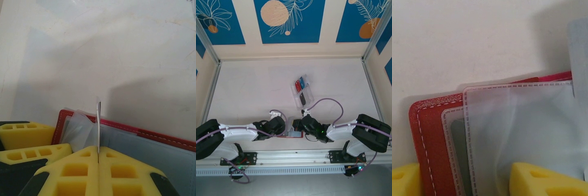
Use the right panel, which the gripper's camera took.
Operator: I need to center on the card holder at (434,160). Shift left or right? Use a full sentence.
Robot: Relative to the end effector, the card holder at (434,160) falls on the left.
Operator: Tell me how far into the scene the card holder at (434,160) sits, measured from the camera. Use a full sentence.
Robot: The card holder at (434,160) appears at a camera distance of 9 cm.
Operator: How far up or down in the gripper frame must the TCP shift to be aligned with the card holder at (434,160)? Use a full sentence.
Robot: To bring the jaws onto the card holder at (434,160) vertically in the wrist view, the gripper should travel 1 cm up.
